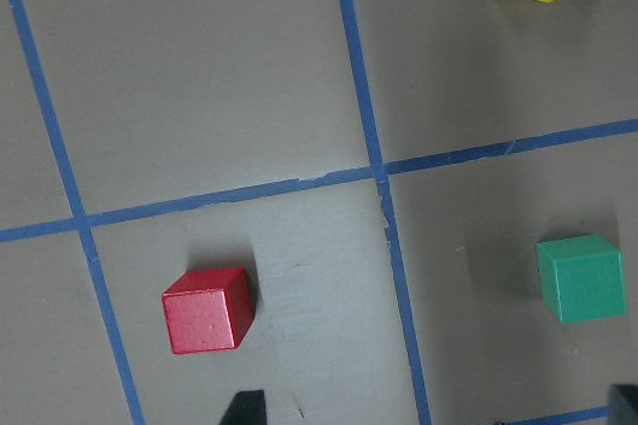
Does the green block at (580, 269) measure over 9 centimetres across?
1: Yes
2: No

2

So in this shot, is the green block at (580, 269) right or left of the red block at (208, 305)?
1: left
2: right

2

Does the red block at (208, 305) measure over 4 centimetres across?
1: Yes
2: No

1

